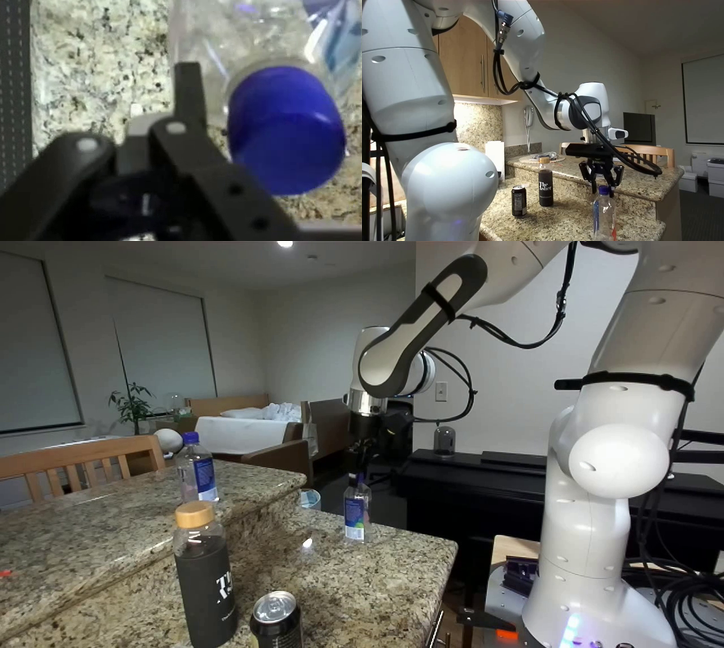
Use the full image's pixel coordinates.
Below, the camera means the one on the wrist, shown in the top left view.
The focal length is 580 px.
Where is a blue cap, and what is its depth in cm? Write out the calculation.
Location: (285, 129)
Opposite edges: (259, 70), (308, 191)
Size in the image = √((308 - 259)² + (191 - 70)²) = 131 px
Real size ≈ 3.3 cm
Depth = focal length · real size / size in the image = 580 · 3.3 / 131 = 14.6 cm
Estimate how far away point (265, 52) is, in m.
0.16
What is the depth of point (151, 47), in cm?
34.3
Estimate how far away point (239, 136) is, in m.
0.14
